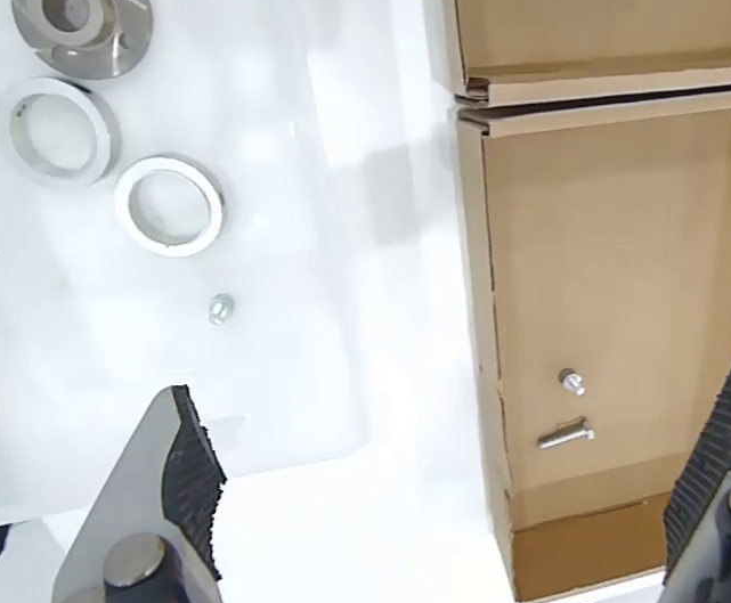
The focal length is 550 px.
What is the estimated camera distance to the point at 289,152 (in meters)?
0.303

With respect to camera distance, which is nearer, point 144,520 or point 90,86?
point 144,520

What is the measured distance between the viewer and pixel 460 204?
1.033 feet

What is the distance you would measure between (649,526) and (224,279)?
353 mm

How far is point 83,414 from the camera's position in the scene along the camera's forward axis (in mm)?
356

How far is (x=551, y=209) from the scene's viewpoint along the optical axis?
0.315 metres

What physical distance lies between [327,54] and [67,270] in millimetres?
175

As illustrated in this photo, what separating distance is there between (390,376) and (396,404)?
22 millimetres

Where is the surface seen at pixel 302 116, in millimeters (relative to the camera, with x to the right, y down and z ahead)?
(-33, -92, 297)

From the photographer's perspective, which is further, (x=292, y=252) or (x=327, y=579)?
(x=327, y=579)

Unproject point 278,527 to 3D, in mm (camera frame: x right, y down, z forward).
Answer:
(-66, 161, 400)

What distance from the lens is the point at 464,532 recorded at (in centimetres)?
41.1

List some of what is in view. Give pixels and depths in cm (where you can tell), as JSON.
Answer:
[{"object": "rings", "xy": [62, 130]}, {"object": "disc", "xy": [80, 10], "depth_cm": 26.3}, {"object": "nut", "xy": [218, 306], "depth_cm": 33.2}]

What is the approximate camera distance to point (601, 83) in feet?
0.755

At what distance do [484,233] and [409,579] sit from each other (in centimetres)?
30.4

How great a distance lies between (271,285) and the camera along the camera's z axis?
1.084ft

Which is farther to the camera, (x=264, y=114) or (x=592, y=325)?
(x=592, y=325)

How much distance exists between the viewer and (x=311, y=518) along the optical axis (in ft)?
1.306
